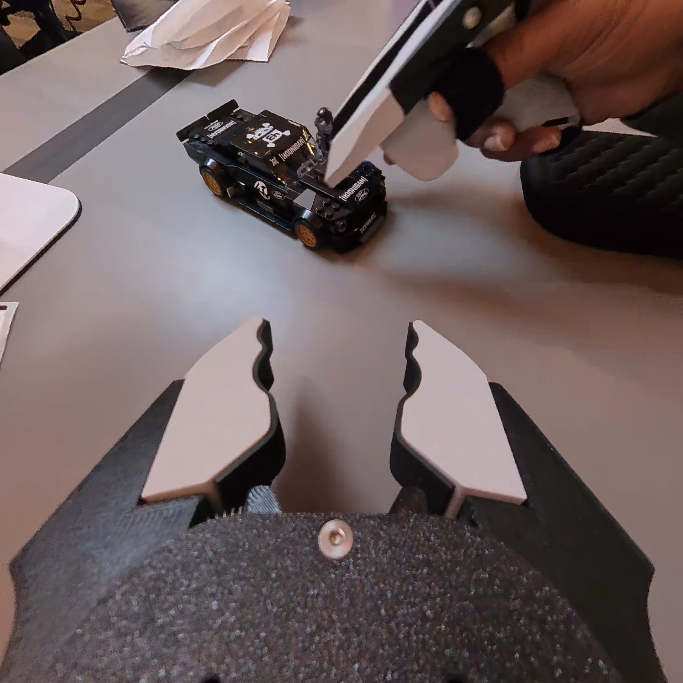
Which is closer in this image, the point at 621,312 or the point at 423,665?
the point at 423,665

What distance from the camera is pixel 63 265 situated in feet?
0.681

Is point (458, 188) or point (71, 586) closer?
point (71, 586)

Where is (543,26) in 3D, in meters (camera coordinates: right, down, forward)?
(0.087, -0.137, 0.124)

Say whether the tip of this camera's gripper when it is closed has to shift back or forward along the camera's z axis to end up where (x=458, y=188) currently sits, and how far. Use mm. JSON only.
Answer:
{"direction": "forward", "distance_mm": 104}

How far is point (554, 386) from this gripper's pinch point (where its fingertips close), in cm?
13.6

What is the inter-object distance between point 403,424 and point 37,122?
1.481ft

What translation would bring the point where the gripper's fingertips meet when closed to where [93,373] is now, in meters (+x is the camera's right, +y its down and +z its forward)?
(-0.148, 0.029, 0.028)

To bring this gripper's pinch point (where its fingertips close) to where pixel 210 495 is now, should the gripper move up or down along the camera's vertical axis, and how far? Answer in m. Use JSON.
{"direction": "down", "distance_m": 0.042}

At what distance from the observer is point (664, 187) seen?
8.57 inches

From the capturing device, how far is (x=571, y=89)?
15.4 centimetres

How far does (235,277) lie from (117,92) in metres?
0.302

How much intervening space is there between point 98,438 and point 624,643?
208mm

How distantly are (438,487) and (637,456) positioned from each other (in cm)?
16.5

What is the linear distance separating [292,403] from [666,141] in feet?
1.231

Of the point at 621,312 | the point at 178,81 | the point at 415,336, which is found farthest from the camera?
the point at 178,81

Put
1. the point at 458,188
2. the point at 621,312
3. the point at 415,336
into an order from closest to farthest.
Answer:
the point at 415,336 < the point at 621,312 < the point at 458,188

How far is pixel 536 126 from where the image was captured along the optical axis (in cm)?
16.5

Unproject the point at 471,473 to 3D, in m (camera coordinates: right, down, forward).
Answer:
(0.029, 0.029, 0.064)

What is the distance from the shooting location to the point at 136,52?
12.58 inches

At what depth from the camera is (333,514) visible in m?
0.141

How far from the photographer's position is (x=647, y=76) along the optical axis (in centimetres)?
14.3

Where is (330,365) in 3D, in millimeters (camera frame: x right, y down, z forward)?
(-7, 15, 176)

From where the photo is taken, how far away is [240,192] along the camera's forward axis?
230 millimetres

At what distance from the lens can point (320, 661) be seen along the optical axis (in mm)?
37

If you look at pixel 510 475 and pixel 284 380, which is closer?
pixel 510 475

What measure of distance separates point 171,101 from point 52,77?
15.3 centimetres
